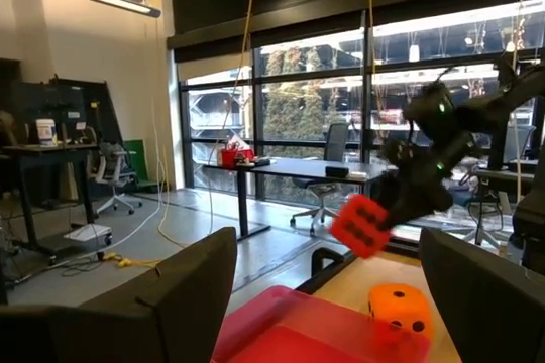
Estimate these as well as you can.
- Relative to where the hand is now, is the red die at [355, 231] left or right? Tell me briefly.
- From what I can see, right.
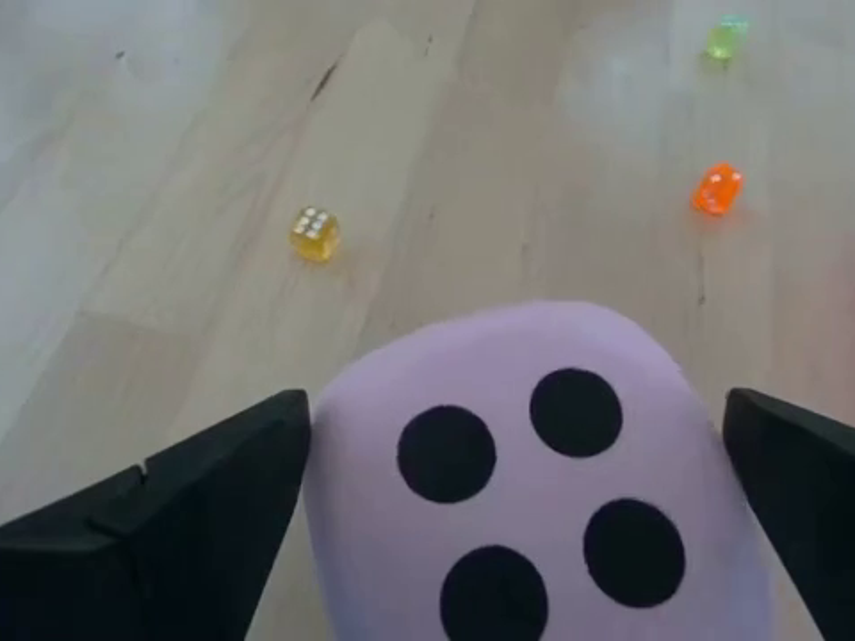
- Relative to where the hand is now, is the orange die at [718, 189] left or right? Tell me briefly.
- From what I can see, right.
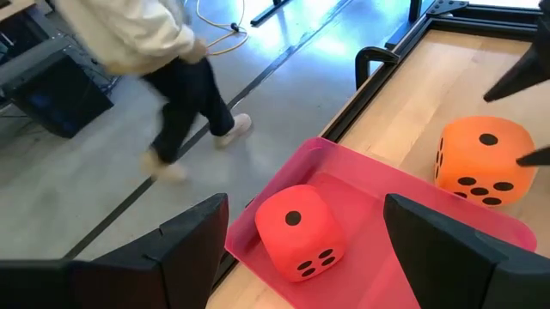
- Relative to where the hand is now, is the orange die at [484, 142] left or right? Tell me briefly.
- From what I can see, right.
